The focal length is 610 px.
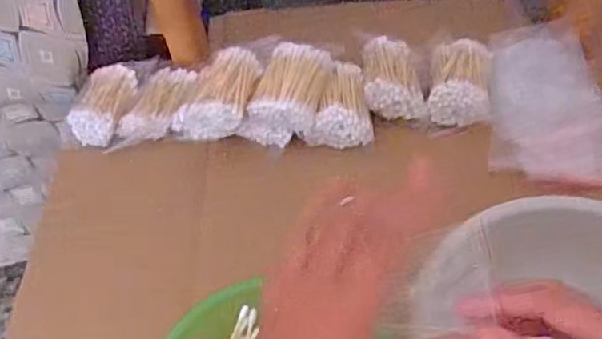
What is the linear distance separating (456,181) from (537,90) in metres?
0.11

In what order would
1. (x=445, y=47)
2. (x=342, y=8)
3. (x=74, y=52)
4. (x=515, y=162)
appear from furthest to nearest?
(x=342, y=8), (x=74, y=52), (x=445, y=47), (x=515, y=162)

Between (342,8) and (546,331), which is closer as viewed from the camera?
(546,331)

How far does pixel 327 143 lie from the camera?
536mm

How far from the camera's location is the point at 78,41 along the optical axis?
606 mm

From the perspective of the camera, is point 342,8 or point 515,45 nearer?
point 515,45

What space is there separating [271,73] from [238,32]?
0.18m

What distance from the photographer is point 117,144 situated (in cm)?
57.9

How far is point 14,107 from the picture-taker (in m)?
0.72

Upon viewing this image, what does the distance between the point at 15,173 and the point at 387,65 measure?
20.96 inches

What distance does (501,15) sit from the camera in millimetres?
628

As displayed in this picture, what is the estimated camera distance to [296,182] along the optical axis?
0.54 metres

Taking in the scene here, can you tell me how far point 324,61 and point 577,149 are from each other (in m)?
0.22

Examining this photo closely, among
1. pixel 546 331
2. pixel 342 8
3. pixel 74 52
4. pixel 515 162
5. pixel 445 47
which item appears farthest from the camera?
pixel 342 8

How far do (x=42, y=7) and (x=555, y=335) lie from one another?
52.5cm

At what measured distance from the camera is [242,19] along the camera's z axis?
0.68 m

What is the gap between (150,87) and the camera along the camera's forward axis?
1.932ft

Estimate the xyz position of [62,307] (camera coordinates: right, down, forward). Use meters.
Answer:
(-0.352, 0.204, 0.907)

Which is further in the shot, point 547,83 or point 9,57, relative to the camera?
point 9,57

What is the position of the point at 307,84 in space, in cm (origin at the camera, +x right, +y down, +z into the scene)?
(0.5, -7.2, 51.4)

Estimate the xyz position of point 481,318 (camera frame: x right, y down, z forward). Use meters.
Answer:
(0.087, 0.072, 0.297)

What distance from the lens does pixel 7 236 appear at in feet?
2.96

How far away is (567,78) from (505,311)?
323mm
